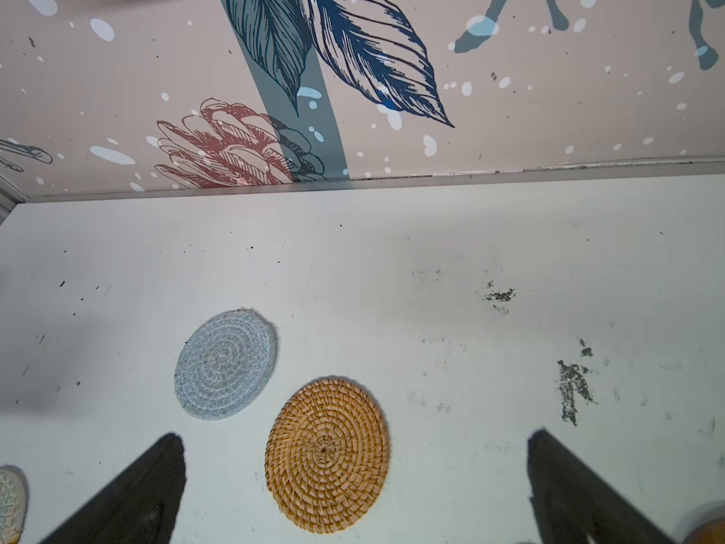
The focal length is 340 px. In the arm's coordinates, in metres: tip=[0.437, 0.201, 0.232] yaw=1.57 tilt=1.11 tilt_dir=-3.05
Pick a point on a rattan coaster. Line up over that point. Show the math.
Rattan coaster: at (327, 455)
Where the gripper would land: (405, 500)
Error right in the picture ≈ -0.063 m
Error up in the picture ≈ 0.029 m
Picture right, in the arm's axes = (cos(yaw), sin(yaw)) = (cos(1.57), sin(1.57)) = (0.001, 1.000)
Picture up, in the arm's axes = (-sin(yaw), cos(yaw)) = (-1.000, 0.001)
Move = error right × picture right + error up × picture up = -0.063 × (0.001, 1.000) + 0.029 × (-1.000, 0.001) = (-0.029, -0.063) m
Goal = tip + move = (0.437, 0.201) + (-0.029, -0.063) = (0.408, 0.138) m
Length of the move = √((-0.029)² + (-0.063)²) = 0.069 m
Lined up before moving (within 0.02 m)? 0.069 ≥ 0.02, so no
